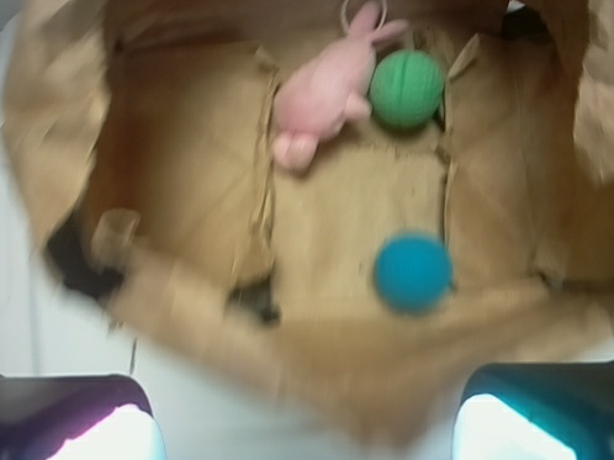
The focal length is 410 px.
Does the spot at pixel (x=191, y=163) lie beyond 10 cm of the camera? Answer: yes
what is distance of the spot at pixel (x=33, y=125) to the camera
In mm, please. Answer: ~133 mm
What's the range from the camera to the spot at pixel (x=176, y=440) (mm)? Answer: ~223 mm
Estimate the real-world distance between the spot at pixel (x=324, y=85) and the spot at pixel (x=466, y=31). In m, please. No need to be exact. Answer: ~0.11 m
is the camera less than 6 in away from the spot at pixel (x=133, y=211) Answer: no
